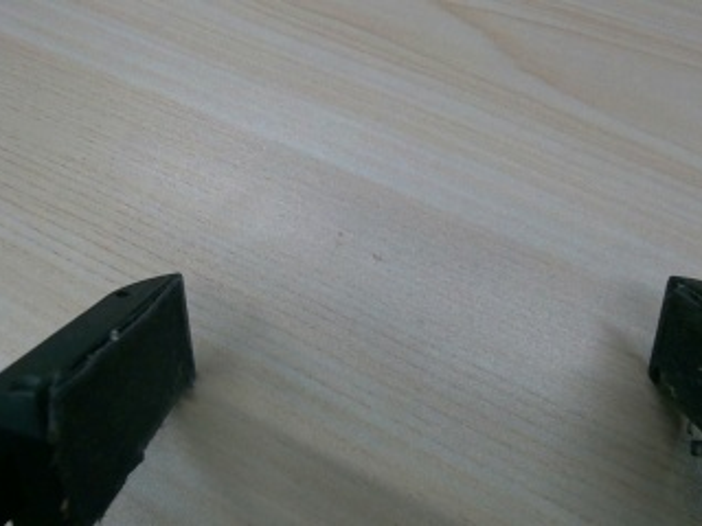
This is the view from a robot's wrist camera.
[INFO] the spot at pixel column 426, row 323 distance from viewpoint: 102 millimetres
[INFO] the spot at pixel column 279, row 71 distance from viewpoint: 138 millimetres
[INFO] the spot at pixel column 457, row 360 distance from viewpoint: 98 millimetres
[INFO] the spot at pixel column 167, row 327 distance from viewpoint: 79 millimetres
